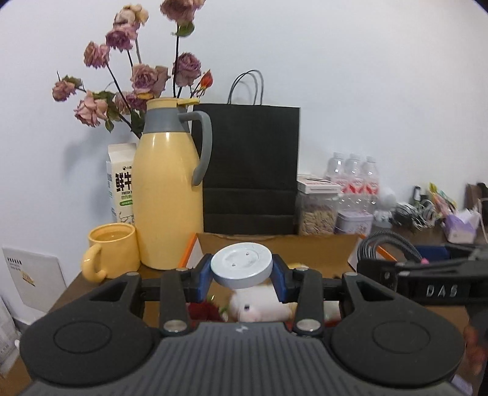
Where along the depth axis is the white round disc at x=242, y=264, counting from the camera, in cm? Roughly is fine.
Somewhere near 13 centimetres.
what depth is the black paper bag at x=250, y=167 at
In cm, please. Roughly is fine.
53 centimetres or so.
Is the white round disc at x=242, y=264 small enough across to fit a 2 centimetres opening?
no
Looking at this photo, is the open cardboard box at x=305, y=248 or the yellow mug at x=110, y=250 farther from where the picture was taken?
I'd go with the open cardboard box.
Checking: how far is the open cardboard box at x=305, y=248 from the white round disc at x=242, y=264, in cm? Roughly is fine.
Just about 32 centimetres.
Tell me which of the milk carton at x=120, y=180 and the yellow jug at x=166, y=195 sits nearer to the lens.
The yellow jug is in front.
